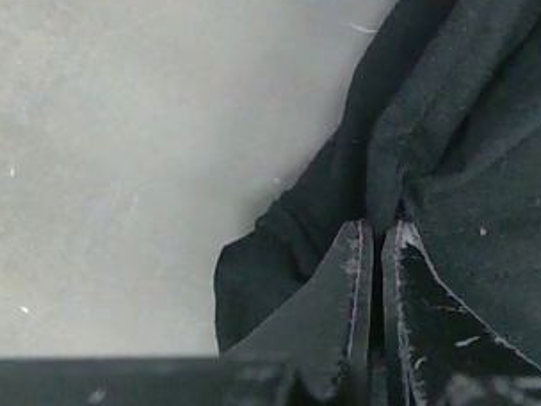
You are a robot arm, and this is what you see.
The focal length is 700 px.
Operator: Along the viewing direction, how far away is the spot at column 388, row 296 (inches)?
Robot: 4.0
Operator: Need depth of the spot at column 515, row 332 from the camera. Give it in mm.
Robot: 170
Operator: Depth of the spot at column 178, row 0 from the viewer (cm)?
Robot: 18.7
